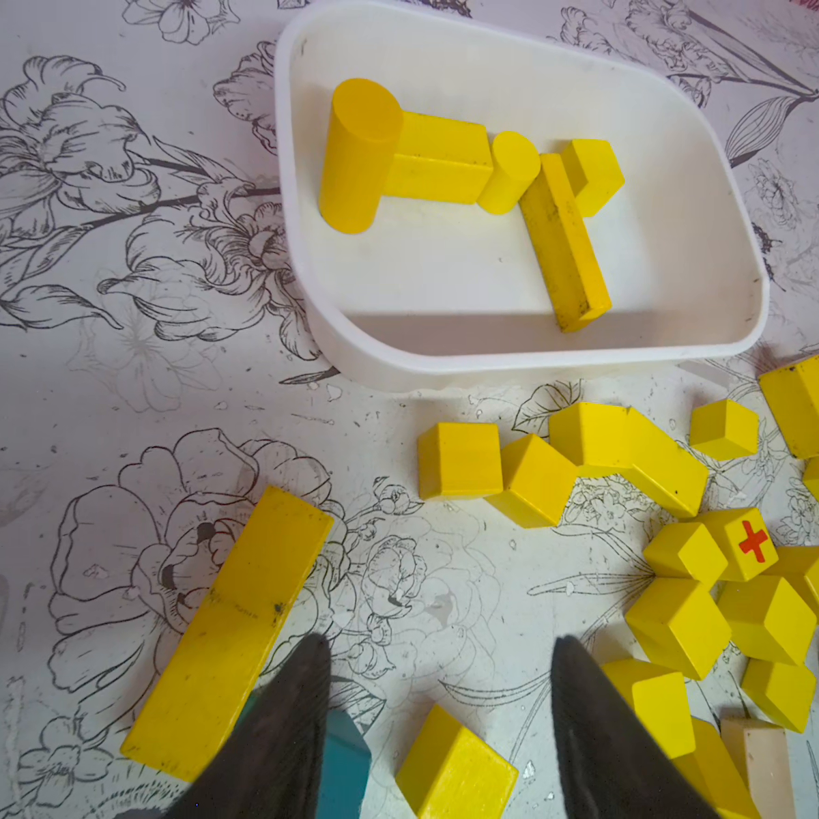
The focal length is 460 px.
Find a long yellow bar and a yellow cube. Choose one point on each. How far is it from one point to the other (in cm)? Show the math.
Long yellow bar: pixel (230, 638), depth ≈ 16.4 cm
Yellow cube: pixel (454, 770), depth ≈ 16.5 cm
Difference across the image ≈ 9.2 cm
Depth difference = 16.5 - 16.4 = 0.1 cm
Total distance = sqrt(difference across the image^2 + depth difference^2) = sqrt(9.2^2 + 0.1^2) = 9.2 cm
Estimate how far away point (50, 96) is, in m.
0.209
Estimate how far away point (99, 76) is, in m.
0.219
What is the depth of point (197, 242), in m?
0.214
